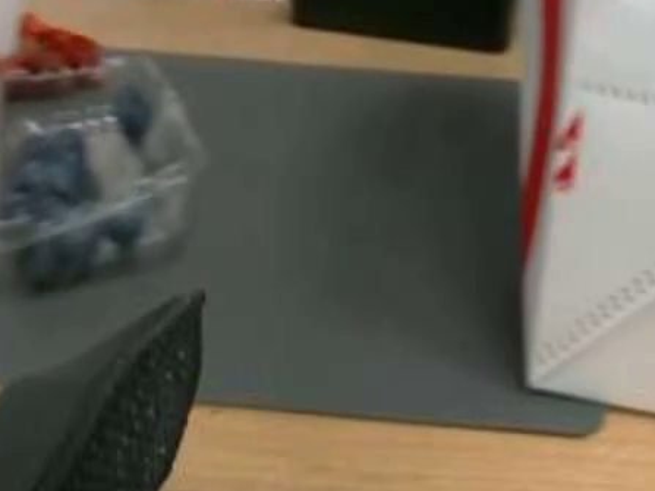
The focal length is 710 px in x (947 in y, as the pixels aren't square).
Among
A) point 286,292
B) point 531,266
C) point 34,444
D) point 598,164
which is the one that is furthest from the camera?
point 286,292

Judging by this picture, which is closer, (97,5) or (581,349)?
(581,349)

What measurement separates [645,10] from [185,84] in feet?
1.409

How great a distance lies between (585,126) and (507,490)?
0.317 feet

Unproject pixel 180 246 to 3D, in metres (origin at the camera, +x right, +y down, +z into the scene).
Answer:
(-0.074, 0.002, 0.381)

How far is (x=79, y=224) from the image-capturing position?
1.167ft

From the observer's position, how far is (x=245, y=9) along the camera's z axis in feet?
2.673

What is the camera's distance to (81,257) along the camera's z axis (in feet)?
1.176

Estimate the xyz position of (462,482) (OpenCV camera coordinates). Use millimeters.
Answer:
(46, 62, 238)

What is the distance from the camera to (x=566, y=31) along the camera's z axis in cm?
23.2

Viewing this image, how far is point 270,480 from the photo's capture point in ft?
0.807

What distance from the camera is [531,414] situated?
26.0 centimetres

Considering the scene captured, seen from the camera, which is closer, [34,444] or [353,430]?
[34,444]

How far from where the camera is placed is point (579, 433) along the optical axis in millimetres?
251

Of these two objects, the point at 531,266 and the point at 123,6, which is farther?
the point at 123,6

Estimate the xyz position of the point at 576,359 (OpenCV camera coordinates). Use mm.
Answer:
(94, 33, 257)

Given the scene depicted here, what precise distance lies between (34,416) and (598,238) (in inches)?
7.88

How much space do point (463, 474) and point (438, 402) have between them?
0.034 m

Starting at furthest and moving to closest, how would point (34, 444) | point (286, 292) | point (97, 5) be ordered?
1. point (97, 5)
2. point (286, 292)
3. point (34, 444)

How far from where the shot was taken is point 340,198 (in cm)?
42.3

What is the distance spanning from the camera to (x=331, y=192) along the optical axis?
431 millimetres

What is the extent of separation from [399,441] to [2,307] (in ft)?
0.628

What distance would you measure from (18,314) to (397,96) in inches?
12.81
